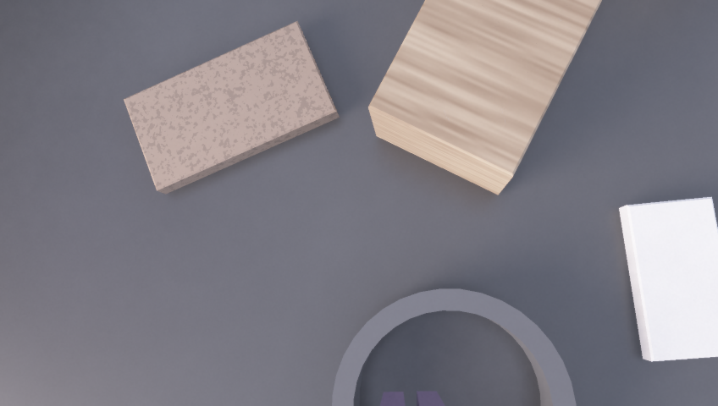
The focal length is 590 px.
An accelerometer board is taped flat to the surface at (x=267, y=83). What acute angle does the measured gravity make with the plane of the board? 90 deg
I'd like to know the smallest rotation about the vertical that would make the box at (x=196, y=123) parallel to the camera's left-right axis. 23 deg
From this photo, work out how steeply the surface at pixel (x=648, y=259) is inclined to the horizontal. 0 deg
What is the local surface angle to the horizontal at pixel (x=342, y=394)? 0 deg
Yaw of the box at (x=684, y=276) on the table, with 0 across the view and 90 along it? 85 deg
